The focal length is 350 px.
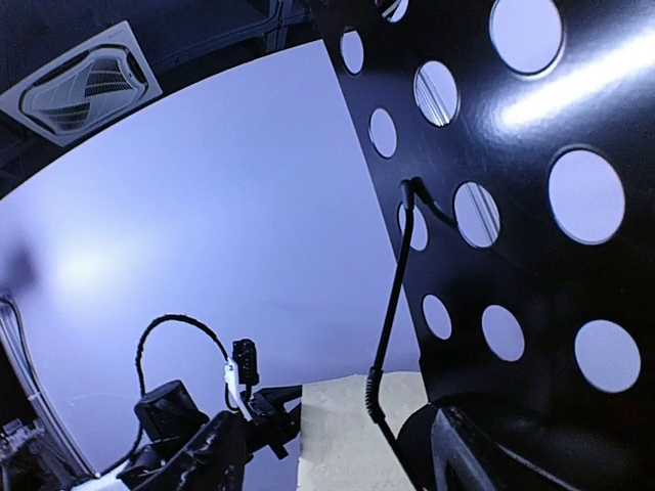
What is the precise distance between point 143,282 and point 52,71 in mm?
1737

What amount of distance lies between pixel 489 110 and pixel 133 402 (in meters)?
0.707

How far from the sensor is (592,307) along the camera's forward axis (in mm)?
69

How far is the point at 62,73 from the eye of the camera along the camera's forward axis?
137.8 cm

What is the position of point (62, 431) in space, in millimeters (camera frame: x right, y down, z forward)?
(-549, 383, 486)

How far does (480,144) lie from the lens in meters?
0.093

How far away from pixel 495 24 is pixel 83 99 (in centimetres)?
247.6

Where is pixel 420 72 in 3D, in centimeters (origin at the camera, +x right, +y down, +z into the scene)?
(3.0, -5.8, 10.6)

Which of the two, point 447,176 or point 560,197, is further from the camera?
point 447,176

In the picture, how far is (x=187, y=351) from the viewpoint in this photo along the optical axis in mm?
565

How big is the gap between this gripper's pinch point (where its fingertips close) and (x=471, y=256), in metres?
0.072

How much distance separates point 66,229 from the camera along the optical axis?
0.522 m

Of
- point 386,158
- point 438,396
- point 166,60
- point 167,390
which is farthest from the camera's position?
point 166,60

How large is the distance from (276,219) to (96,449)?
614mm

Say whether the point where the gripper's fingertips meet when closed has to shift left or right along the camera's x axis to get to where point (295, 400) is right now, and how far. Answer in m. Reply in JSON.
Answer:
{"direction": "left", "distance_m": 0.050}

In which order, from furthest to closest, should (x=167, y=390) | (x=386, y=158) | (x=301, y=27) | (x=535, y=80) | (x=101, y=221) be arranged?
(x=301, y=27), (x=101, y=221), (x=167, y=390), (x=386, y=158), (x=535, y=80)

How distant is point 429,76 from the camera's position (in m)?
0.102

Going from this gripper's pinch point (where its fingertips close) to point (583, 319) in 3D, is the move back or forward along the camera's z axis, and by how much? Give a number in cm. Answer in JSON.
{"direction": "back", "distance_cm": 1.9}

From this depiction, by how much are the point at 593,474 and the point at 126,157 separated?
0.705 metres

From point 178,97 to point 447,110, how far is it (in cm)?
61.6

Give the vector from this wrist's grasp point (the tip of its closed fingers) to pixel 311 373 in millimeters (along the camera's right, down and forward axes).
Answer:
(-40, 185, 516)

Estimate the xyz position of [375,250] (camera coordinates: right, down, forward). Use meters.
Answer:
(0.079, 0.013, 0.638)

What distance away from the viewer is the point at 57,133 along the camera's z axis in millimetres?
1831

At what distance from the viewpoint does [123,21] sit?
53.30 inches

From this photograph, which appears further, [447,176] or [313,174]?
[313,174]

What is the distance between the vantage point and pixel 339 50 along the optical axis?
0.504ft

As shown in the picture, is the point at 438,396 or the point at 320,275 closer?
the point at 438,396
